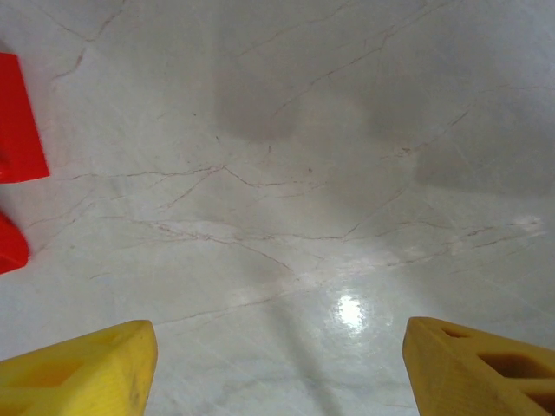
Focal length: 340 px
Question: What's the z-distance of the surface at (218, 297) from the camera (cm)?
Answer: about 17.9 cm

Question: What's the z-distance of the surface at (29, 345) from the camera (cm)?
Answer: about 24.0 cm

Question: What's the z-distance of the surface at (399, 224) from the camera (cm)?
Answer: about 14.1 cm

